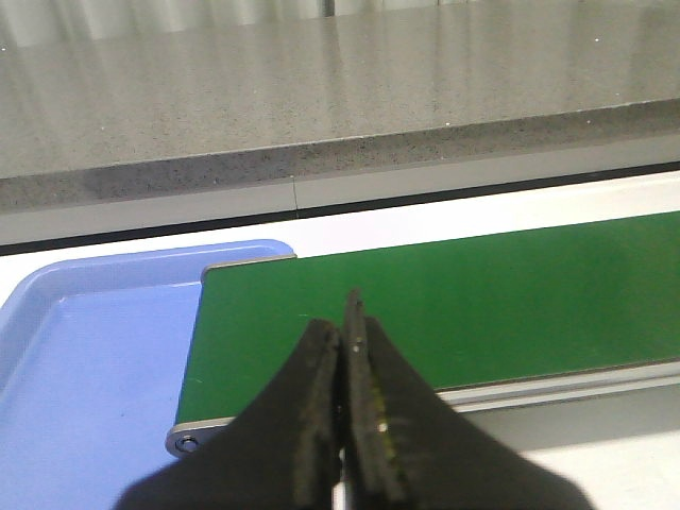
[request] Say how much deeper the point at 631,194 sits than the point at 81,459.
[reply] 23.0 centimetres.
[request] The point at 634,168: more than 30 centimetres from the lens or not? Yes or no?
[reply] Yes.
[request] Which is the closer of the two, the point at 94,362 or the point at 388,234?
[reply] The point at 94,362.
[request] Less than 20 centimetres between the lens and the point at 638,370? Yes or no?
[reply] No.
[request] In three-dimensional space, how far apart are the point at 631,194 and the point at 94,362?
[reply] 58.2 centimetres.
